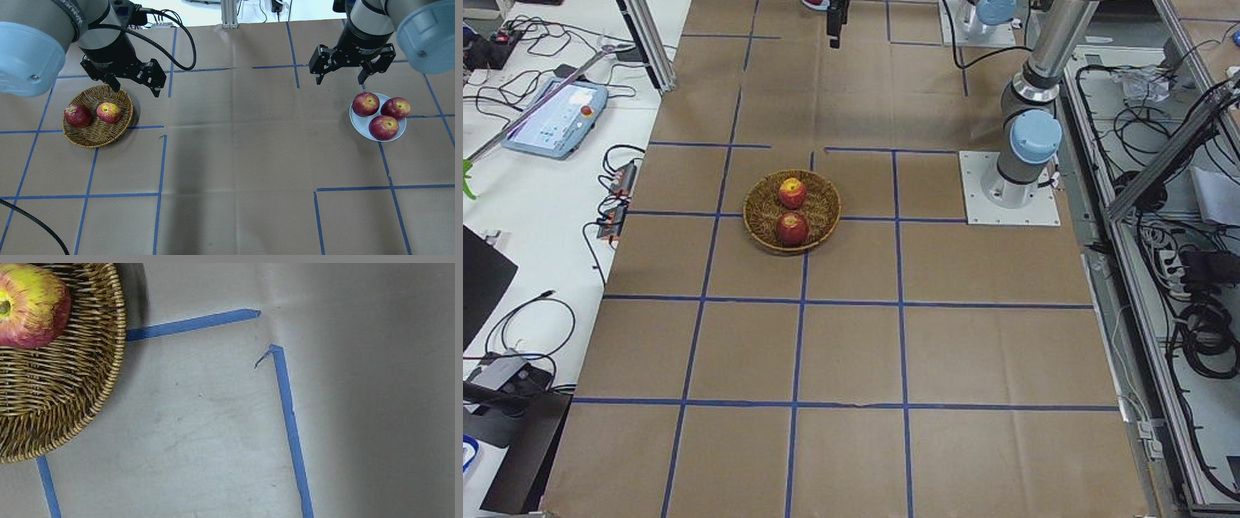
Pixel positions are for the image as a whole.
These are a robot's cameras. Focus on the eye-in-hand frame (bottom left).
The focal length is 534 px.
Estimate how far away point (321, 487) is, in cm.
49.5
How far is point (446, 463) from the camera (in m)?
0.48
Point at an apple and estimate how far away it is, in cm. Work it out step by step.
Position in the image: (20, 305)
Opposite edges: (6, 344), (29, 264)
Size in pixels = sqrt((29 - 6)^2 + (344 - 264)^2) = 83 px
Actual size ≈ 6.6 cm
Depth = focal length * actual size / size in pixels = 534 * 6.6 / 83 = 42.5 cm
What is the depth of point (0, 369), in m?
0.49
